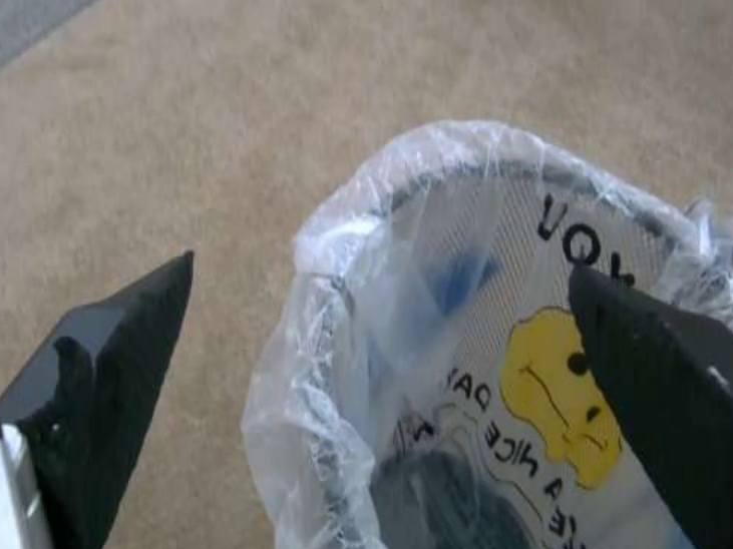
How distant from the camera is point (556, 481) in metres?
0.362

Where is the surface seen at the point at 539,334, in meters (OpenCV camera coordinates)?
(0.116, 0.030, 0.334)

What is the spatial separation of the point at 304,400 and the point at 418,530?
27.2cm

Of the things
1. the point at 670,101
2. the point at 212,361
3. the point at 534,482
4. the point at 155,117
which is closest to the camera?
the point at 534,482

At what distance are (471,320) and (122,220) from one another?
1.402 feet

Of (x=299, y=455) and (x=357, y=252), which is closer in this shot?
(x=299, y=455)

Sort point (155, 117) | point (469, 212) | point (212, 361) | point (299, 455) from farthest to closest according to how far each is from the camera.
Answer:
point (155, 117) > point (212, 361) > point (469, 212) > point (299, 455)

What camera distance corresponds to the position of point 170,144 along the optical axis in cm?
63.2

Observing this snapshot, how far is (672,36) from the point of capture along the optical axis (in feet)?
3.092

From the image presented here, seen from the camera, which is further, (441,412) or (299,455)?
(441,412)

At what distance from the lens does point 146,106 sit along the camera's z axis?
0.664 metres

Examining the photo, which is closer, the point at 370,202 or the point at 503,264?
the point at 370,202

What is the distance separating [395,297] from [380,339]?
22 millimetres

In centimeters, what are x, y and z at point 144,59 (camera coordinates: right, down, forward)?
(-33.0, -24.0, 71.2)

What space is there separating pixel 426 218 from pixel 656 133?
2.221 ft

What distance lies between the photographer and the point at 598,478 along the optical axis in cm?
33.2

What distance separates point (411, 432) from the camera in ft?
1.365

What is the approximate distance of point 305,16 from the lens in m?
0.822

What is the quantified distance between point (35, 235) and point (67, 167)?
0.089 metres

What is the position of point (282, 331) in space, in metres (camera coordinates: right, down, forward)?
(-0.042, 0.021, 0.239)

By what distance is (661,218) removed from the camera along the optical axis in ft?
0.888

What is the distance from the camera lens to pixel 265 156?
25.35 inches

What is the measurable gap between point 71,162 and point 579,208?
0.586 metres
